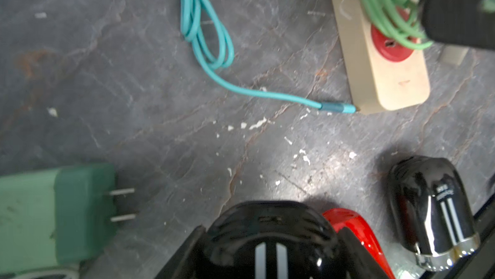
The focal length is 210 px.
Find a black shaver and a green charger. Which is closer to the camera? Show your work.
Black shaver: pixel (428, 199), depth ≈ 14.6 cm
Green charger: pixel (45, 217), depth ≈ 9.5 cm
Compare the depths: 9.5 < 14.6
Closer: green charger
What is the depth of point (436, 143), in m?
0.188
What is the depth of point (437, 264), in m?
0.146
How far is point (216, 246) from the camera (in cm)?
7.0
